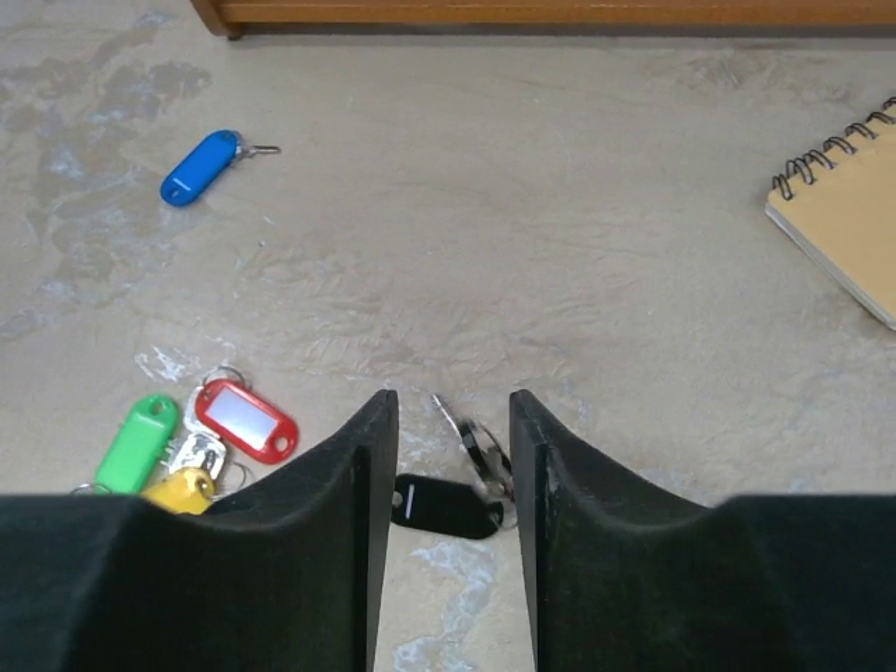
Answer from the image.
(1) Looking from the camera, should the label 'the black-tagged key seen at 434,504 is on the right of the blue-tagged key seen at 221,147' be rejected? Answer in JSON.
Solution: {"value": "no"}
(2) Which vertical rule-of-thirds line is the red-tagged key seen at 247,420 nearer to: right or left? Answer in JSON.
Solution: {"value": "left"}
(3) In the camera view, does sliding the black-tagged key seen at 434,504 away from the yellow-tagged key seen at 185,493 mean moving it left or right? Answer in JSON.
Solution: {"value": "right"}
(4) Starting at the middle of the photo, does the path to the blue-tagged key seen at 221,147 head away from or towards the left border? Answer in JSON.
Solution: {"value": "towards"}
